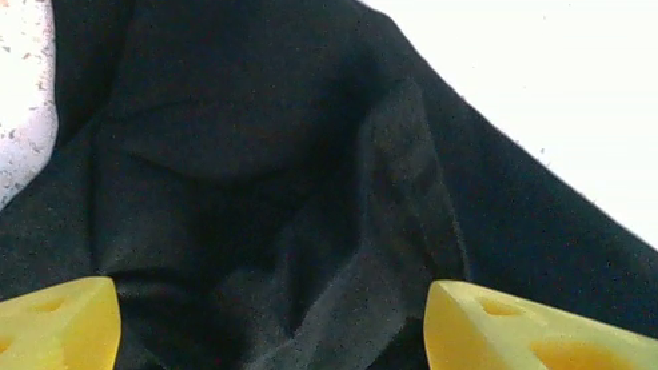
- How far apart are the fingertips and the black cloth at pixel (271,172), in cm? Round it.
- 11 centimetres
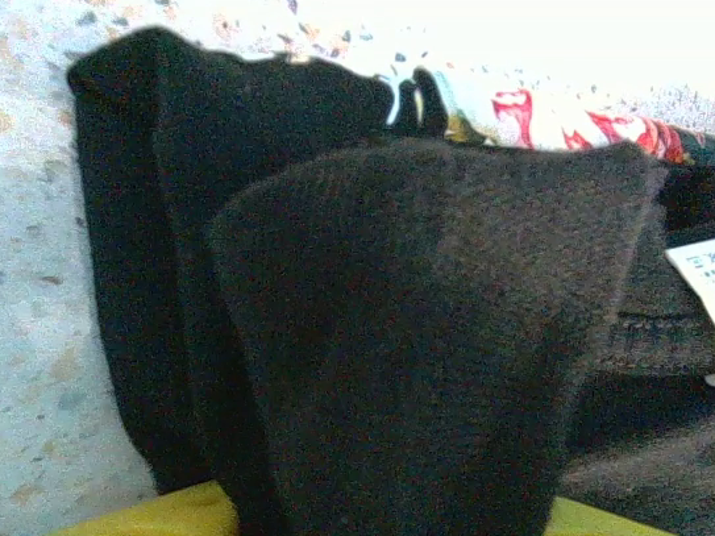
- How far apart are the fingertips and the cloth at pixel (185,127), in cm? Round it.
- 7 centimetres
